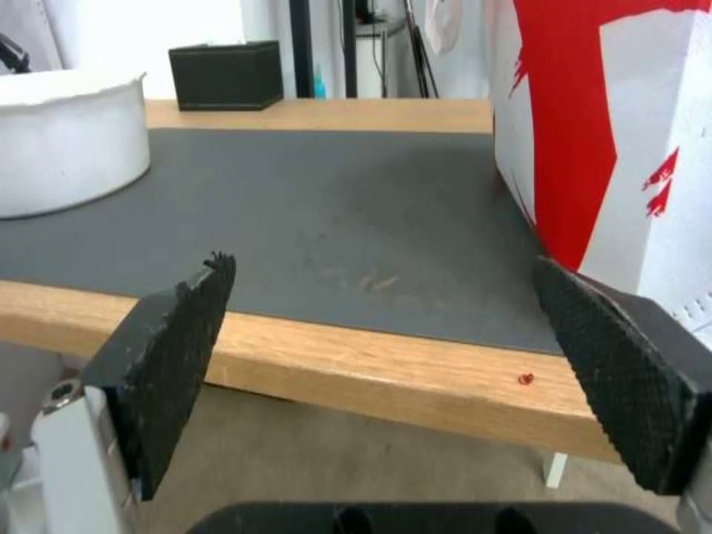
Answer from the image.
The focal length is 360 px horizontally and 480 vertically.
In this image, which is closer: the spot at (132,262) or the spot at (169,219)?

The spot at (132,262).

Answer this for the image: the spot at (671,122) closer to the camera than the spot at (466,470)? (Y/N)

Y.

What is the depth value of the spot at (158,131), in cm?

Roughly 65.7 cm.

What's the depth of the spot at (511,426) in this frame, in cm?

Roughly 19.7 cm.

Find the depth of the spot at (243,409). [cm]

Roughly 121.4 cm.

